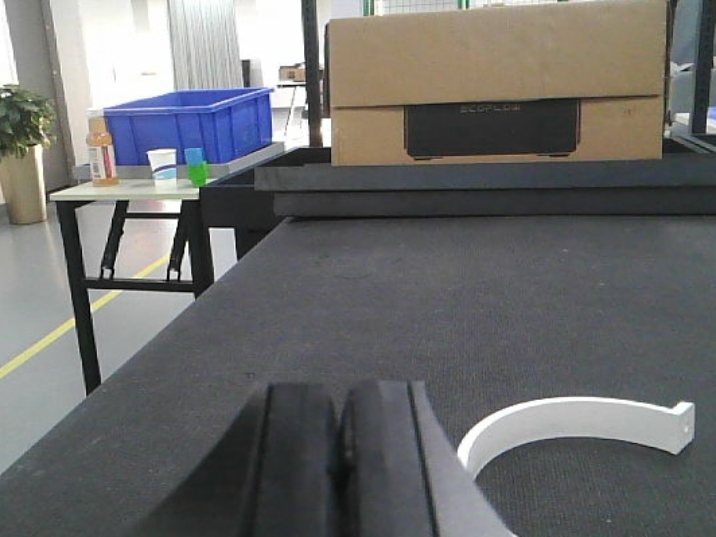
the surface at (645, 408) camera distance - 421 millimeters
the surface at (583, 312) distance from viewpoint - 636 millimeters
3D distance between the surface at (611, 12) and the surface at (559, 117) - 154 millimeters
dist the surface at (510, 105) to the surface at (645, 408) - 640 millimeters
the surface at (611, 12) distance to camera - 925 millimeters
